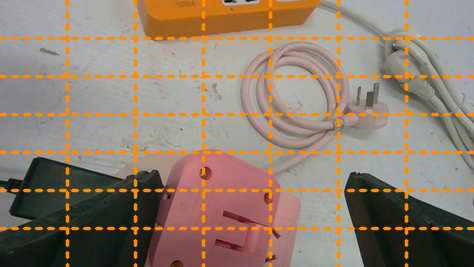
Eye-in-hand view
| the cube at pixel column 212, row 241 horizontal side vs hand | left |
